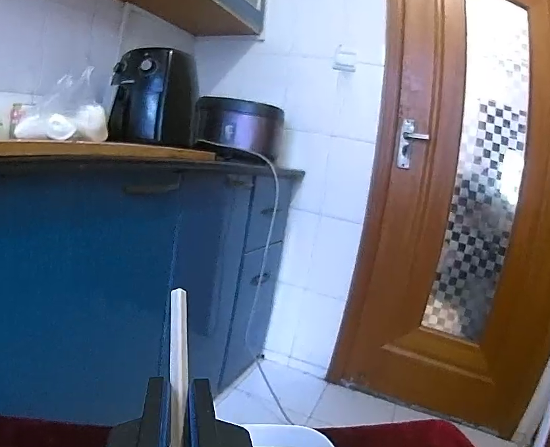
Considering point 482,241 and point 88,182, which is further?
point 482,241

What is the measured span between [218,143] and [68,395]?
925 millimetres

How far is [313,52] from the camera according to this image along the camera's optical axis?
147.1cm

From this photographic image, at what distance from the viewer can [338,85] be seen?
4.774 feet

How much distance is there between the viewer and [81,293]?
597 millimetres

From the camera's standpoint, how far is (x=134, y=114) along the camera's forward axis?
38.63 inches

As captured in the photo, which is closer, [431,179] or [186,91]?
[186,91]

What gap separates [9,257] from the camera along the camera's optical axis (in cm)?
45.0

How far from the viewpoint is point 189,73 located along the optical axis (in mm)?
1057

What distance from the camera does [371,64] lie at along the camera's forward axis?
140.8cm

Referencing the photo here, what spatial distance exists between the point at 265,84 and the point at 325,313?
0.92 m

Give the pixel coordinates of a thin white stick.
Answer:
(178,361)

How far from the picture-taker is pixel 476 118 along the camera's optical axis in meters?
1.31

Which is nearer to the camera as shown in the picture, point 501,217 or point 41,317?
point 41,317

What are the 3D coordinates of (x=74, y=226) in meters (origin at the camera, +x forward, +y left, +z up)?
(0.559, 0.297, 0.001)

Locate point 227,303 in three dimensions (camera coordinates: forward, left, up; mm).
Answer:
(1172, 137, -235)

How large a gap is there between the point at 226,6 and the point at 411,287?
3.807ft

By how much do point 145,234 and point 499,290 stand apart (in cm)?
124.3
